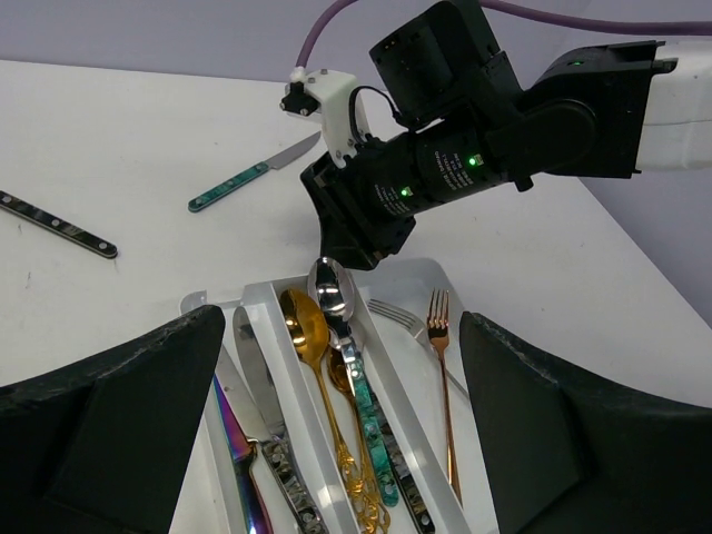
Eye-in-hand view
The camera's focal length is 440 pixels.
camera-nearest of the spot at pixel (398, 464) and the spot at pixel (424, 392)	The spot at pixel (398, 464).
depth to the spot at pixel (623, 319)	564 millimeters.
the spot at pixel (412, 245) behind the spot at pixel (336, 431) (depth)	174 millimeters.
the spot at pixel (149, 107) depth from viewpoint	529 millimeters.
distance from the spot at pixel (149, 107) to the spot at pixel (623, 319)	656 millimeters.
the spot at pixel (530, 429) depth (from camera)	89 millimeters.
